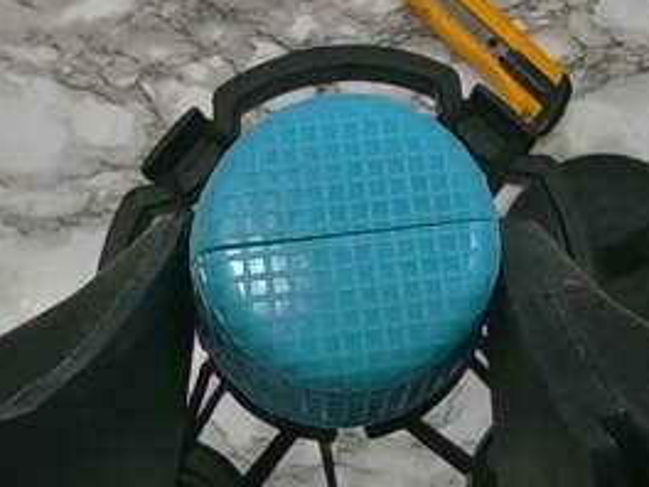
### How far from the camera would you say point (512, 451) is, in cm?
11.9 cm

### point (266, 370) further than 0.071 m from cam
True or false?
true

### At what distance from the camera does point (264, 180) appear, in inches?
5.0 in

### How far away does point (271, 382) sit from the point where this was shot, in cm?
12.2 cm

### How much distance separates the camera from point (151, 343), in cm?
11.2 cm

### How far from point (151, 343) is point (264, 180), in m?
0.026 m

